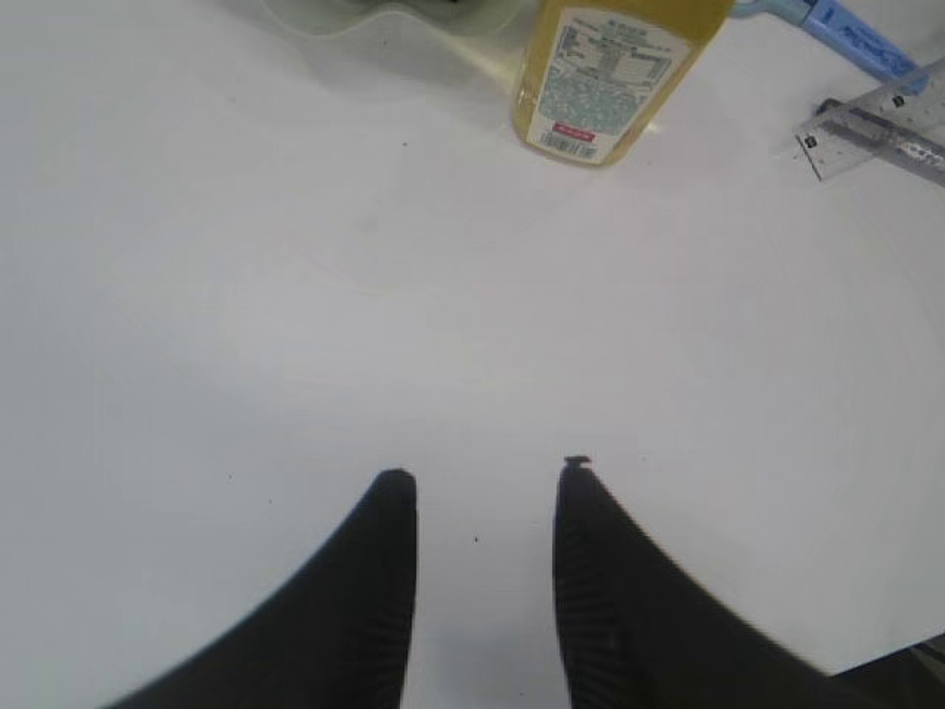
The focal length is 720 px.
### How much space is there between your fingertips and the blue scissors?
0.349 metres

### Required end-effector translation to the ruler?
0.194 metres to the right, then 0.039 metres up, then 0.262 metres forward

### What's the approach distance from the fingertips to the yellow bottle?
0.168 metres

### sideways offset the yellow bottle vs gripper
0.043 metres to the right

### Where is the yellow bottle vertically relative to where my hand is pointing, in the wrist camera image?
0.069 metres up

